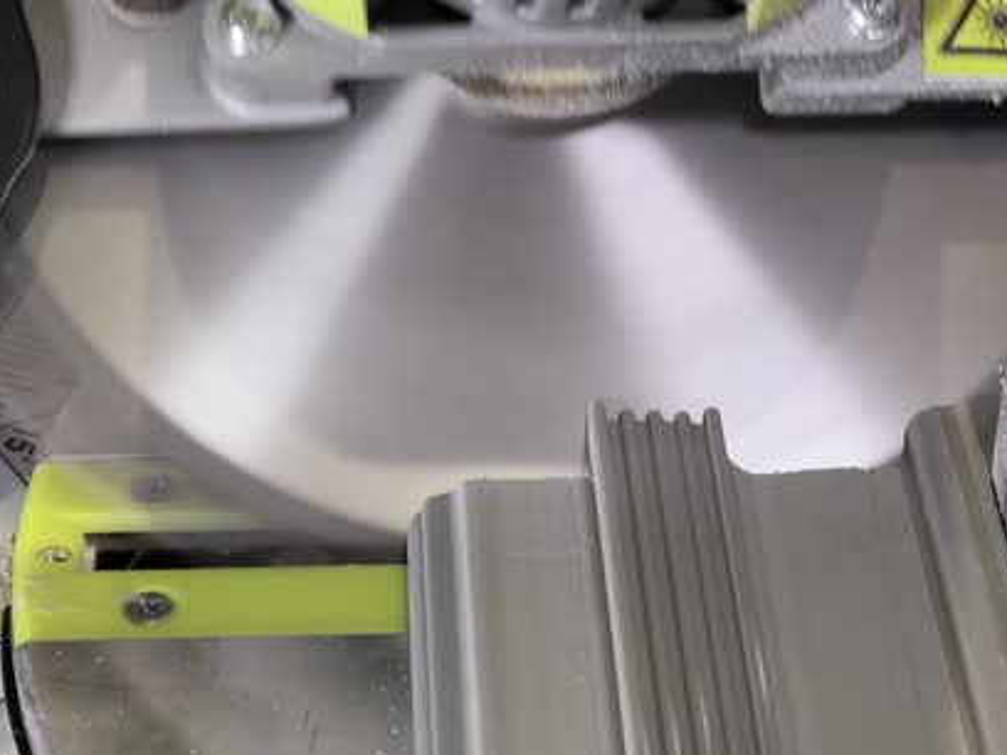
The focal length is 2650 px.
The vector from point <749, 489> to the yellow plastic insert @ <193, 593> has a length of 14.5 cm.
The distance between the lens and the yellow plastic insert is 66.3 cm.
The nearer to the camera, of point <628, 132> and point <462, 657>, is point <462, 657>.
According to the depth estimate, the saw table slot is 67.8 cm from the camera.
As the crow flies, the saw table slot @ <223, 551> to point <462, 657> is 9.8 cm.
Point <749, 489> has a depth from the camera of 61.0 cm.
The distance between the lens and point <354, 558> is 67.2 cm.
